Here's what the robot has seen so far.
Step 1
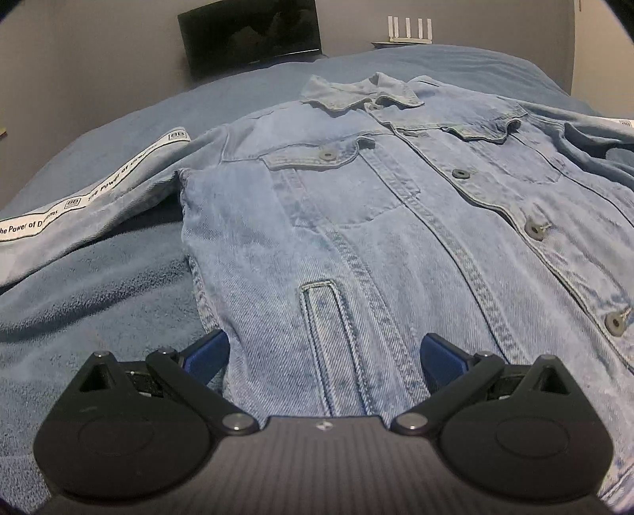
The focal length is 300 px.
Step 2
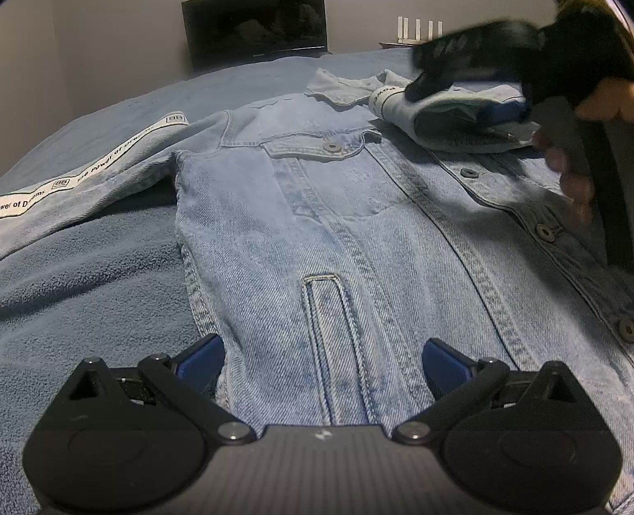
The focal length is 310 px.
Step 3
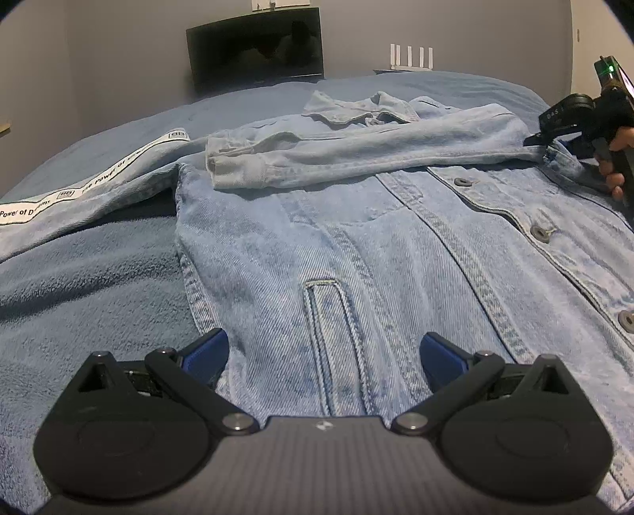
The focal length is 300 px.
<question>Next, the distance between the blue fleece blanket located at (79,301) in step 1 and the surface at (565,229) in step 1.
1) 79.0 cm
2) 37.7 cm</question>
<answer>2</answer>
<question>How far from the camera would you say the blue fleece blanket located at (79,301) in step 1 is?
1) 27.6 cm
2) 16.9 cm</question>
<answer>2</answer>
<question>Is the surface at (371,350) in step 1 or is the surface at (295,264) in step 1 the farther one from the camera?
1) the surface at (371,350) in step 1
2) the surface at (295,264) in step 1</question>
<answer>2</answer>
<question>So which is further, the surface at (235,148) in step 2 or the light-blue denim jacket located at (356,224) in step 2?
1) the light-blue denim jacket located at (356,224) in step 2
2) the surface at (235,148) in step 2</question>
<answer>2</answer>
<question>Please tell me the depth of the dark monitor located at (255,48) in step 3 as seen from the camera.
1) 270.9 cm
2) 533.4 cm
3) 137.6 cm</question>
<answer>3</answer>
